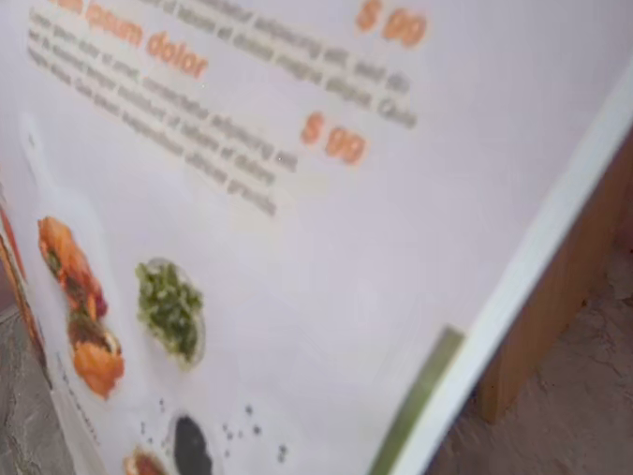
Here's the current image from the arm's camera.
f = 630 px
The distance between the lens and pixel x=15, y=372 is 0.680 m.
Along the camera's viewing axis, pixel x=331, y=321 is 0.072 m out.
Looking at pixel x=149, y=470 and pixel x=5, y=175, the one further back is pixel x=5, y=175.
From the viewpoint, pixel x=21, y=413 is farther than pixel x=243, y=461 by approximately 0.550 m.
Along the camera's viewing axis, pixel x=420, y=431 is 0.066 m out.
